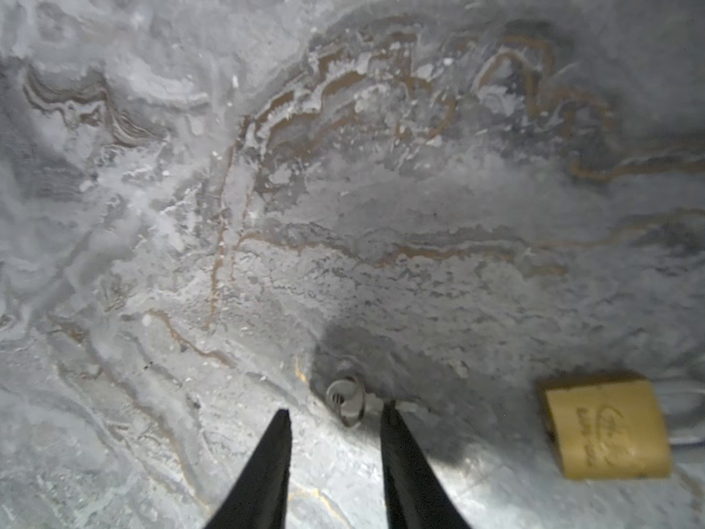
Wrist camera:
Tell me if the point at (x=449, y=281) is beyond 6.2 inches from the camera. Answer: no
Who's farther from the camera here, the point at (x=170, y=323) or the point at (x=643, y=424)? Answer: the point at (x=170, y=323)
Report the depth value at the point at (x=44, y=281). Answer: approx. 5.4 inches
Tell me the distance between the point at (x=449, y=281) and the point at (x=44, y=281). Answer: approx. 7.3 inches
Depth reading at the point at (x=384, y=498)? Answer: approx. 4.1 inches
what is distance between the point at (x=170, y=323) and the point at (x=575, y=336) Answer: approx. 5.8 inches
